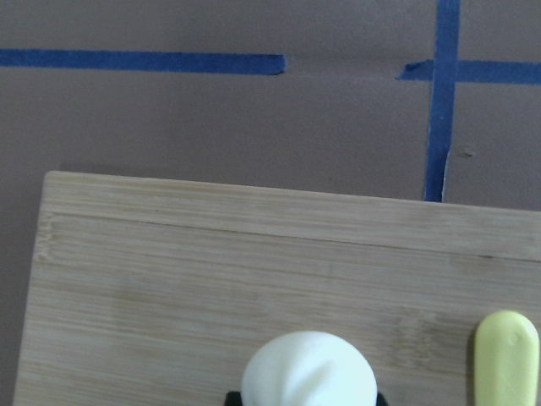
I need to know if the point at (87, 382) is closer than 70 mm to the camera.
No
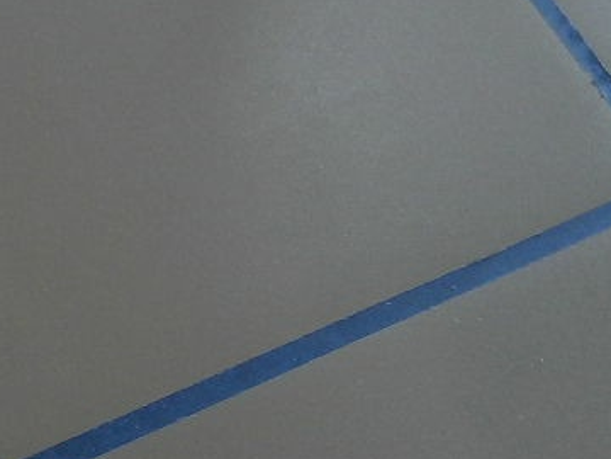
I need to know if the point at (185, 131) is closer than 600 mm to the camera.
Yes
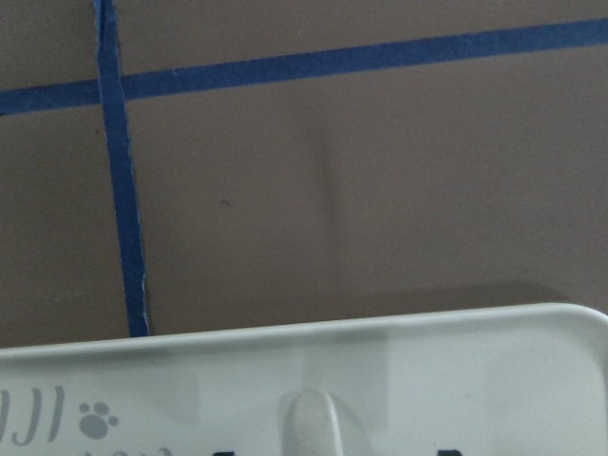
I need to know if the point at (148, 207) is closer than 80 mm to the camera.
No
